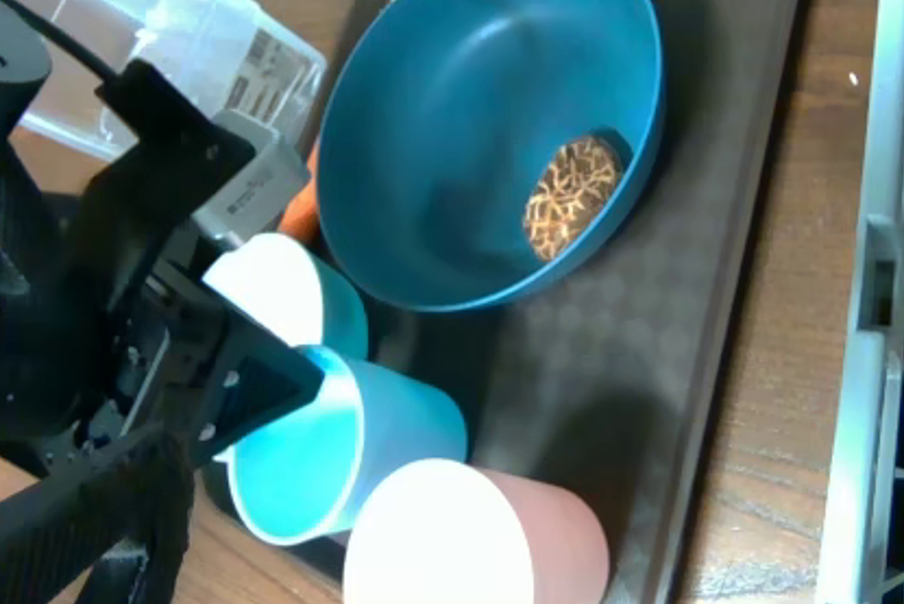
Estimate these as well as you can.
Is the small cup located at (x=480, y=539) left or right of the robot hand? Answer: left
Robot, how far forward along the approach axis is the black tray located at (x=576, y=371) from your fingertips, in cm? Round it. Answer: 20
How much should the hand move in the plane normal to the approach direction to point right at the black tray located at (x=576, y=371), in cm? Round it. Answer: right by 1, then down by 13
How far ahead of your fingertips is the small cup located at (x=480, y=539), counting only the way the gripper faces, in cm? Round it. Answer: 9
